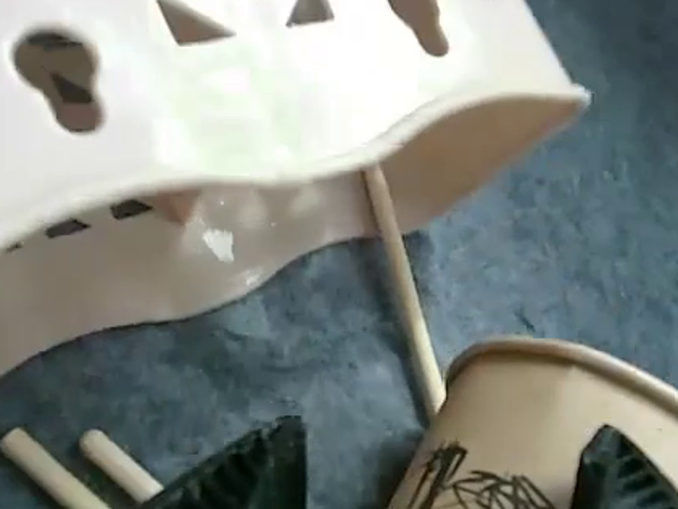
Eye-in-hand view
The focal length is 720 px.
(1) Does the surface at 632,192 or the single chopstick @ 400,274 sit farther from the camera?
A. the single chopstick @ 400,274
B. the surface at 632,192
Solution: B
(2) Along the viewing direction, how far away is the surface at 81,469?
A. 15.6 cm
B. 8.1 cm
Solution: A
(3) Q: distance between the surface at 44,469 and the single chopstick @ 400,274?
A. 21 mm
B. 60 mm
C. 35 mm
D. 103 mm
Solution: D
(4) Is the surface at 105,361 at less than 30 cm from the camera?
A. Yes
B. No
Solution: A
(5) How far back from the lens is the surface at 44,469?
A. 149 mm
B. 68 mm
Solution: A
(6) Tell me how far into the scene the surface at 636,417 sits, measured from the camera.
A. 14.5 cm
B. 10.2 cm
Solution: A
